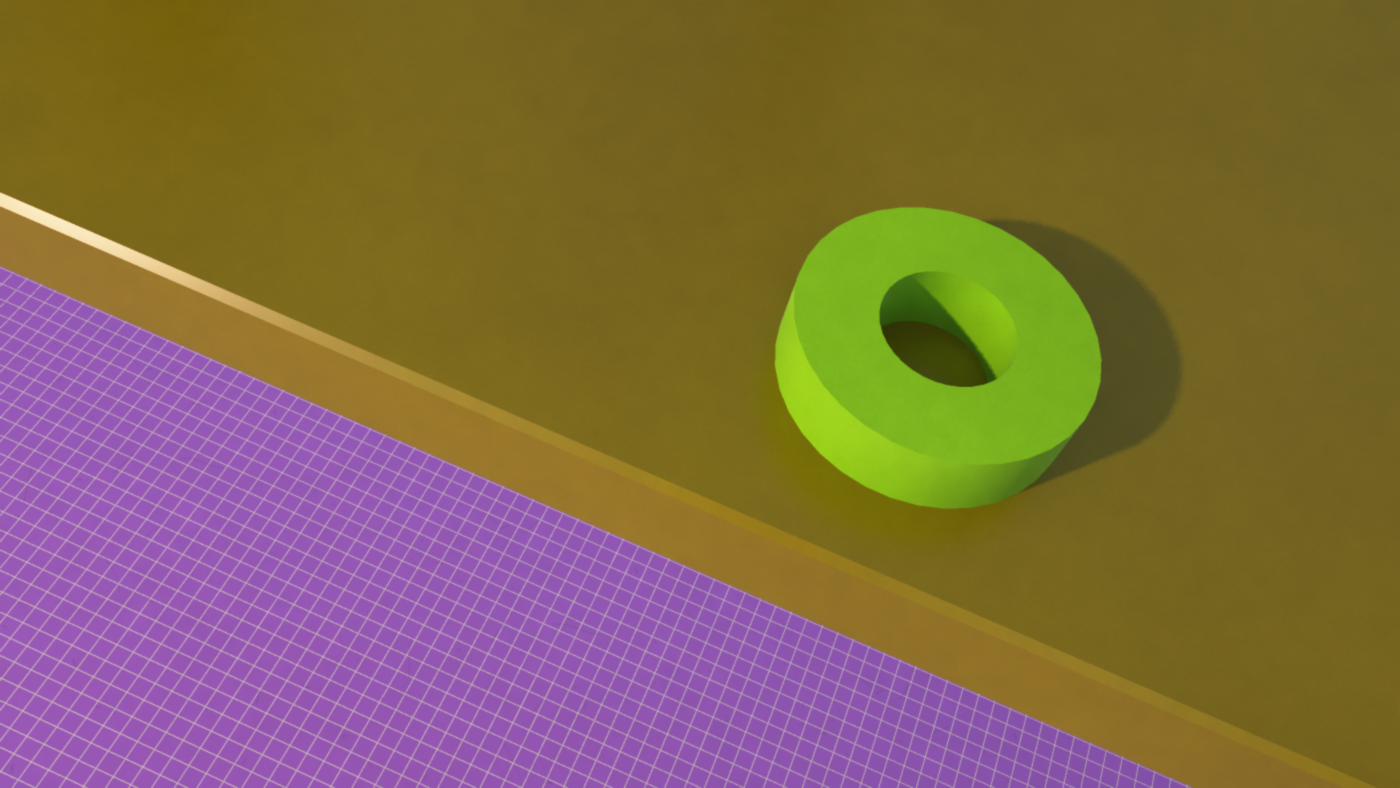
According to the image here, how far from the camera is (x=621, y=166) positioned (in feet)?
1.062

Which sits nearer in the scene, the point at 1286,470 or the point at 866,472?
the point at 866,472

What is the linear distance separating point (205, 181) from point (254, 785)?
0.883m

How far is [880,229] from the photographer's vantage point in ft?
0.985

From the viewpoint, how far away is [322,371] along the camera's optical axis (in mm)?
290

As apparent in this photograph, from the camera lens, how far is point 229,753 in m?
1.071

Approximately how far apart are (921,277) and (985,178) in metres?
0.061

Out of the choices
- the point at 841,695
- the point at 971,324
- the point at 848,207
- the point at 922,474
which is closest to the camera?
the point at 922,474

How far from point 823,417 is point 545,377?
0.202 feet

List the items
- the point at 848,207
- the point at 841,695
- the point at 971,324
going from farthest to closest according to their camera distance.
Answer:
the point at 841,695
the point at 848,207
the point at 971,324

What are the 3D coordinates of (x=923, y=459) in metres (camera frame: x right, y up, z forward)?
(0.046, -0.014, 0.268)

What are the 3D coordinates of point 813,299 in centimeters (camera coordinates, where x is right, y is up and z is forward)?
(2.5, 2.1, 28.5)

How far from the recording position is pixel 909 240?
0.984 ft

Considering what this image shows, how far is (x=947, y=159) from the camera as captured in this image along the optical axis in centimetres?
34.5

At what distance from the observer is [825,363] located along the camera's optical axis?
0.904 feet

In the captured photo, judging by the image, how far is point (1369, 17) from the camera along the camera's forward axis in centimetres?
41.6

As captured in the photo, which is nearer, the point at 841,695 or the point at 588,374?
the point at 588,374

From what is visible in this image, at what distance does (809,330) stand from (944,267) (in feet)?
0.131

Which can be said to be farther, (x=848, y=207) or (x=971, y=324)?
(x=848, y=207)

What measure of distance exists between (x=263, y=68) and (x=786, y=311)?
0.476 ft

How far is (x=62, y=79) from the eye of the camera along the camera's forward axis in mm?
309

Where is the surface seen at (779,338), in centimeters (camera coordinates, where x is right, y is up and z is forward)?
(1.8, 1.3, 29.6)

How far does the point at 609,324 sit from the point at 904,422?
2.82 inches
